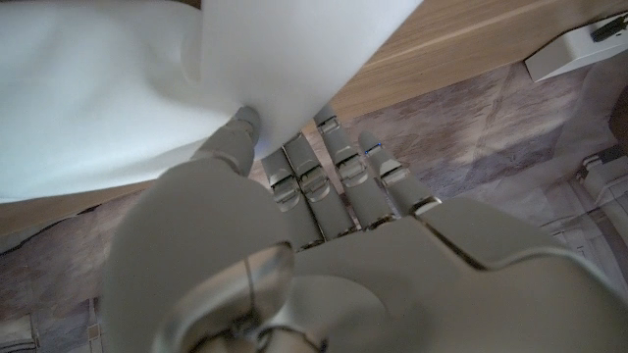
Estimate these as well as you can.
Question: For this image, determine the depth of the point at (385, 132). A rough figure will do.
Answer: ~42 cm

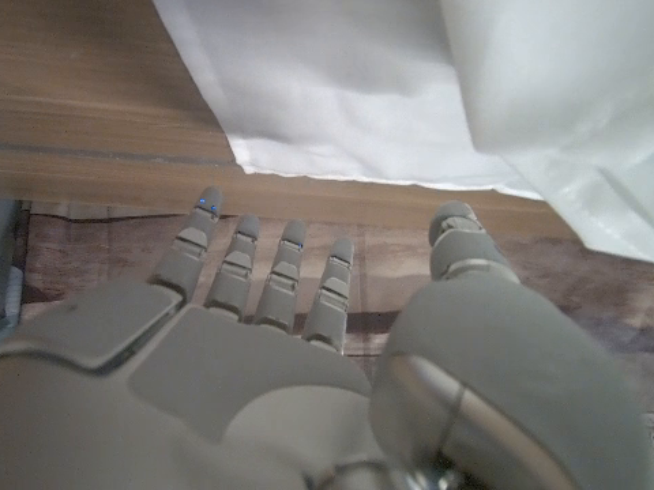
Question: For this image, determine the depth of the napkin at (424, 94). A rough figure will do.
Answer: ~18 cm

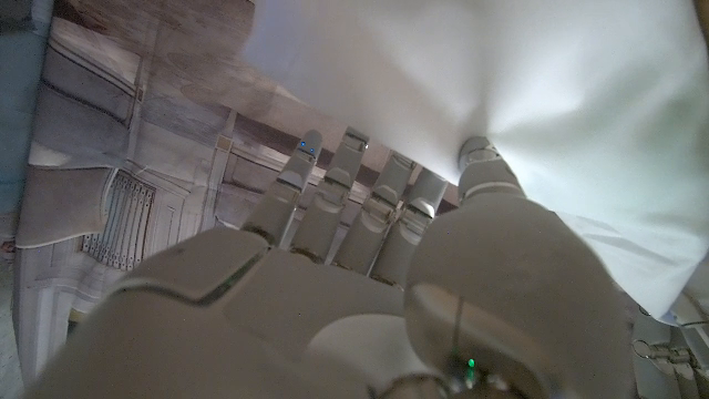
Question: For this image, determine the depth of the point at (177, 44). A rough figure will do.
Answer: ~44 cm

